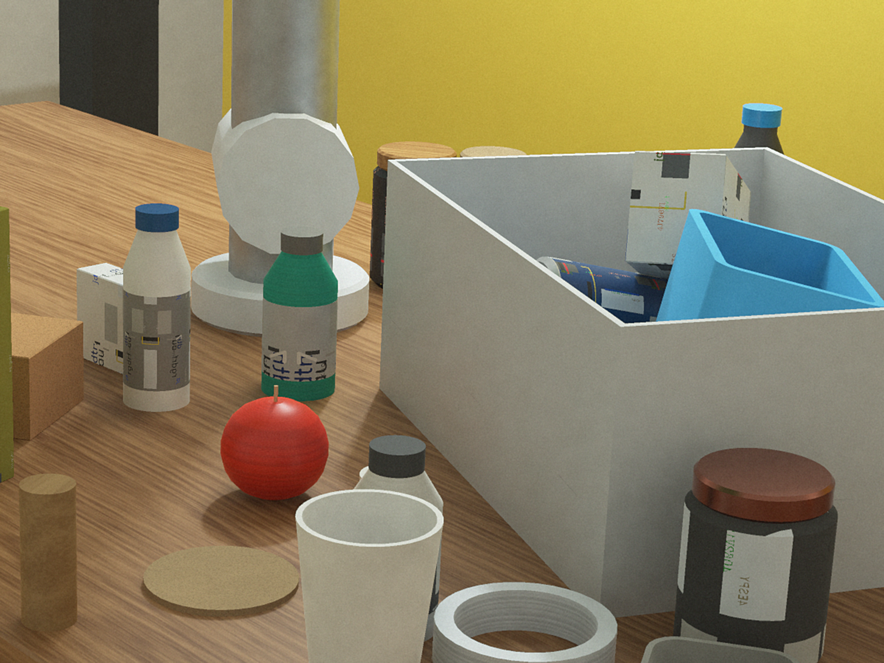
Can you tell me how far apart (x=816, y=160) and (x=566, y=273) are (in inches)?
25.72

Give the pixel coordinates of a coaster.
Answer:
(221, 580)

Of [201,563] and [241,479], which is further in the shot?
[241,479]

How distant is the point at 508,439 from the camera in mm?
1251

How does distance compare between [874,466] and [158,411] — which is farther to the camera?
[158,411]

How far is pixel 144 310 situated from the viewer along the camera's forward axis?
55.22 inches

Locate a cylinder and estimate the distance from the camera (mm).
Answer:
(48,552), 1077 mm

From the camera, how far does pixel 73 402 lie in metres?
1.42

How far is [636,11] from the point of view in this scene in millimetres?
2074

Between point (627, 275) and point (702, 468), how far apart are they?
327mm

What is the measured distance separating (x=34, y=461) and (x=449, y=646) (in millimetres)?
391

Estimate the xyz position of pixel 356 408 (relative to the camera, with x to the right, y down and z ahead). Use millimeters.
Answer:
(-60, 54, 1449)

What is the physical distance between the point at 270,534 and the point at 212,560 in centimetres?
5.9

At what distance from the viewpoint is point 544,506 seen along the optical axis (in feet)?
3.94

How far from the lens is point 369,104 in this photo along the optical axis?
2412mm

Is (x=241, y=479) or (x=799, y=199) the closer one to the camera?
(x=241, y=479)

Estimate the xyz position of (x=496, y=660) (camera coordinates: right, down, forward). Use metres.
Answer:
(0.028, 0.166, 1.031)

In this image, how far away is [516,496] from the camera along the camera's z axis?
124.4cm

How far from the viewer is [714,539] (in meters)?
1.05
